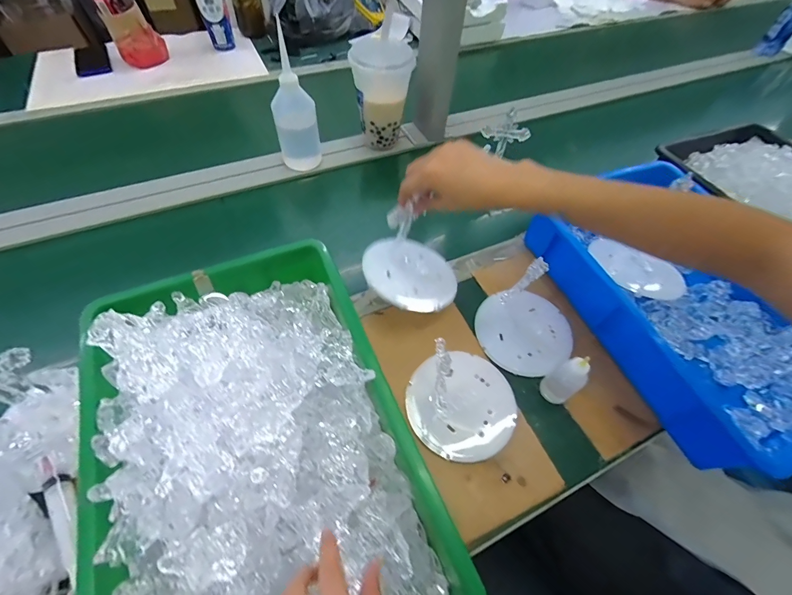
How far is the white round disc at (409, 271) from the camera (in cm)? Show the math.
Edges: (364, 275), (455, 275)
True size ≈ 12.1 cm
Size in pixels = 455 - 364 = 91 px
Focal length ≈ 360 px
Depth = focal length × true size / size in pixels = 360 × 12.1 / 91 = 47.9 cm
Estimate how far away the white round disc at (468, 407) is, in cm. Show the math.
Edges: (405, 408), (518, 408)
True size ≈ 13.6 cm
Size in pixels = 518 - 405 = 113 px
Depth = focal length × true size / size in pixels = 360 × 13.6 / 113 = 43.3 cm
